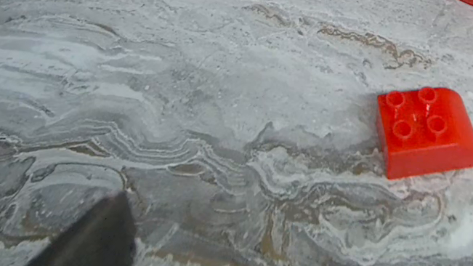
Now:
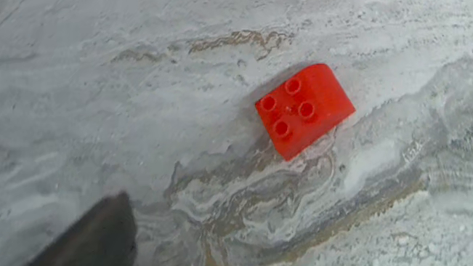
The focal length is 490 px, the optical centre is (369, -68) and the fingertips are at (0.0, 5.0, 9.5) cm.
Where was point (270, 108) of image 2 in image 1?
[396, 105]
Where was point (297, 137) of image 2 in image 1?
[412, 154]
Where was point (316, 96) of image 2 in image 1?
[452, 117]
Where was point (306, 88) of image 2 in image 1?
[442, 104]
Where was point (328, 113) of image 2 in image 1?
[457, 145]
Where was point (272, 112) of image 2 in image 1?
[396, 109]
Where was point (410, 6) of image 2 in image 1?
out of view
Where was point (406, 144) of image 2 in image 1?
out of view
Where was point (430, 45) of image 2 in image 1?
out of view
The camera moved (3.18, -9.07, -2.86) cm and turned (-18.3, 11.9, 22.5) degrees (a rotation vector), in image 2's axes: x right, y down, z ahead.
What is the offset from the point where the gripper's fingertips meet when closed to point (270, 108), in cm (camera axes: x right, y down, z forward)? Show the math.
In image 1: (396, 105)
Lens distortion: small
With the camera's turn undone = (396, 105) rotated by (18.3, -11.9, -22.5) degrees = (328, -58)
Shift in y = -58 - 108 = -166 px
Pixels from centre = -58 - (-68) = 10 px
Depth = (focal length × move down - pixels from centre × move ahead) / shift = (490 × (-9.07) - 10 × (-2.86)) / (-166) = (-4444.3 - (-28.6)) / (-166) = -4415.7 / (-166) = 26.6 cm
Right of the camera ≈ -5.3 cm
Down from the camera ≈ 8.9 cm
From the fingertips = (right, down, depth) - fingertips = (-5.3, 8.9, 26.6) - (0.0, 5.0, 9.5) = (-5.3, 3.9, 17.1) cm
Between the fingers? no
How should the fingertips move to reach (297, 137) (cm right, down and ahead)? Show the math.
In image 1: (412, 154)
Lens distortion: small
With the camera's turn undone = (412, 154) rotated by (18.3, -11.9, -22.5) degrees = (358, -25)
Shift in y = -25 - 137 = -162 px
Pixels from centre = -25 - (-68) = 43 px
Depth = (focal length × move down - pixels from centre × move ahead) / shift = (490 × (-9.07) - 43 × (-2.86)) / (-162) = (-4444.3 - (-122.98)) / (-162) = -4321.32 / (-162) = 26.7 cm
Right of the camera ≈ -3.9 cm
Down from the camera ≈ 10.4 cm
From the fingertips = (right, down, depth) - fingertips = (-3.9, 10.4, 26.7) - (0.0, 5.0, 9.5) = (-3.9, 5.4, 17.2) cm
Between the fingers? no
